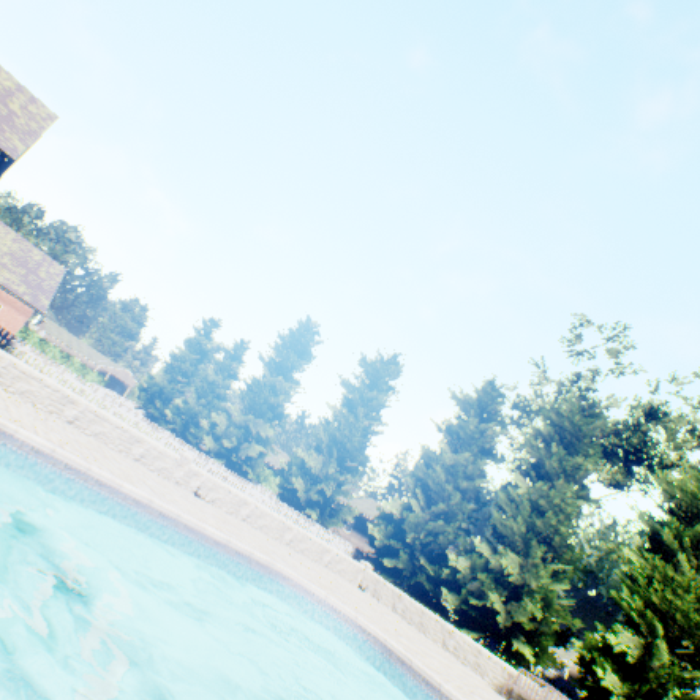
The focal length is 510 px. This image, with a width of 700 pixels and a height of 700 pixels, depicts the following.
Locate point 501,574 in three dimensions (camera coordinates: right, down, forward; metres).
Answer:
(6.02, 8.95, 22.66)

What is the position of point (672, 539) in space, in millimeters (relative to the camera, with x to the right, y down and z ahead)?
(11279, 6510, 20098)

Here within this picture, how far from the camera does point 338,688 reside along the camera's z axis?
1379cm

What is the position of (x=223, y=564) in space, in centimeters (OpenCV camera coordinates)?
(-322, 522, 1304)

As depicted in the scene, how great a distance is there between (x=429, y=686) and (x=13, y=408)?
1149 cm

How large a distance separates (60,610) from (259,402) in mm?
27296

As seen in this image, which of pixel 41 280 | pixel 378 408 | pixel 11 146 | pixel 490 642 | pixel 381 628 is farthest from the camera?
pixel 41 280

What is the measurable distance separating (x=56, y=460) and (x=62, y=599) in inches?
108

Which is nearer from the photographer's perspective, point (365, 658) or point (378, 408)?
point (365, 658)

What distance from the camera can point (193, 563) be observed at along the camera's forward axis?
12461 millimetres

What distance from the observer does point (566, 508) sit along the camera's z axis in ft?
75.2

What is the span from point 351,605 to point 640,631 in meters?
10.8

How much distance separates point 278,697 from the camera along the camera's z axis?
45.0 ft

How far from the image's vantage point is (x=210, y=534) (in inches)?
498

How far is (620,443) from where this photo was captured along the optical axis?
127 feet

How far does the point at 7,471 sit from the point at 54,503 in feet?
3.84

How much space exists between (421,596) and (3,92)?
3069 centimetres

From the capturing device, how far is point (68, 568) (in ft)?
34.5

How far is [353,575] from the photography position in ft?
77.3

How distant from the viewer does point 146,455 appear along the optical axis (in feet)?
53.5

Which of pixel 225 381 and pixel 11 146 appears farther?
pixel 225 381

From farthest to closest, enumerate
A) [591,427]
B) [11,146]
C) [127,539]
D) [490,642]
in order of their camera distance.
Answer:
1. [591,427]
2. [490,642]
3. [11,146]
4. [127,539]

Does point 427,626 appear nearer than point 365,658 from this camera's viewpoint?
No
